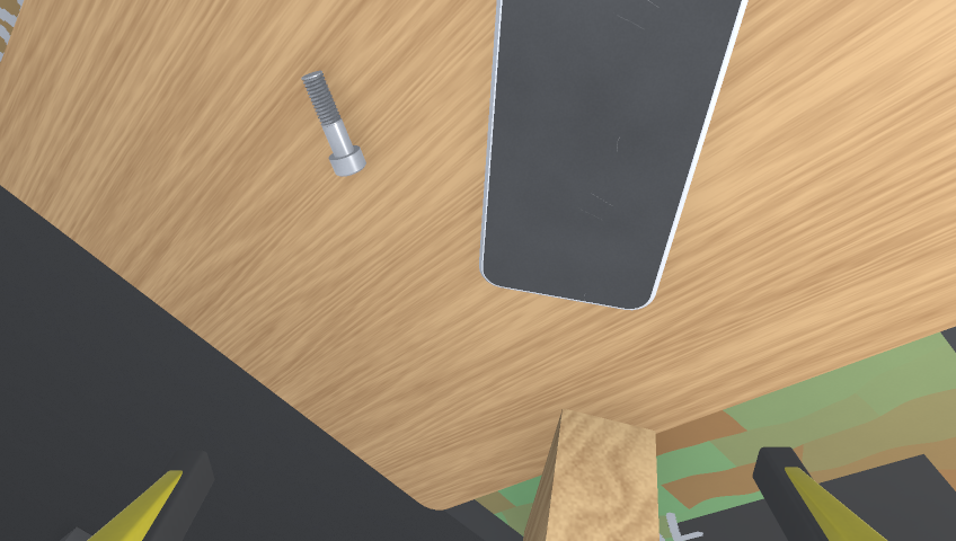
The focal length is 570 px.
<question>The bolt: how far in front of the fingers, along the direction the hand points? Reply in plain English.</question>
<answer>The fingertips would draw level with the bolt after a forward move of 121 mm.</answer>
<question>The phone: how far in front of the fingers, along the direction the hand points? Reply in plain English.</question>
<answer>The fingertips would draw level with the phone after a forward move of 102 mm.</answer>
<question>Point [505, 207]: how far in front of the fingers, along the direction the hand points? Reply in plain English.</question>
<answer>The fingertips would draw level with point [505, 207] after a forward move of 114 mm.</answer>
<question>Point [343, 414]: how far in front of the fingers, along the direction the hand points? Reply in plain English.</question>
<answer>The fingertips would draw level with point [343, 414] after a forward move of 167 mm.</answer>
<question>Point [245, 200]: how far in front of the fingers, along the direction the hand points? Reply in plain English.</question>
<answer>The fingertips would draw level with point [245, 200] after a forward move of 149 mm.</answer>
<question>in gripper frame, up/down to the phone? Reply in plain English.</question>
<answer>Viewed through the wrist-mounted camera, the phone is displaced vertically from the gripper's boresight by 40 mm up.</answer>
